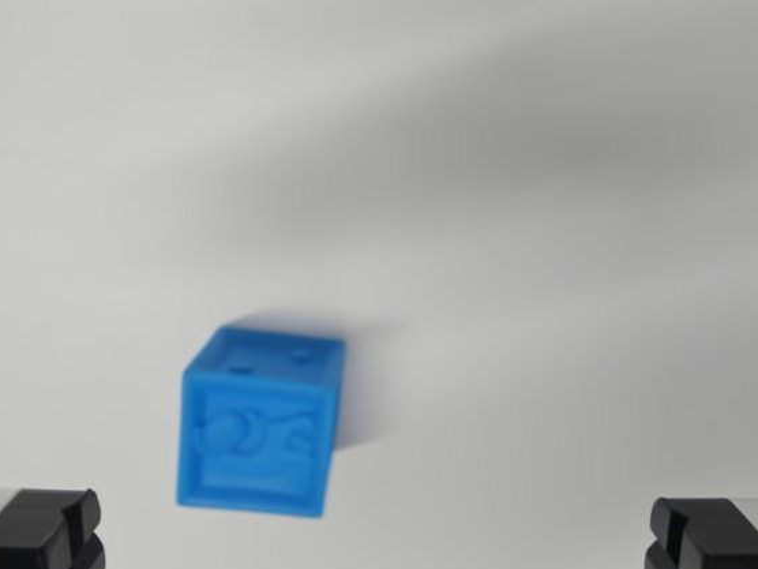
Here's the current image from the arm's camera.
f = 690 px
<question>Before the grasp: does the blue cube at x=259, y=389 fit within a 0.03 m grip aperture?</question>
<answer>No.</answer>
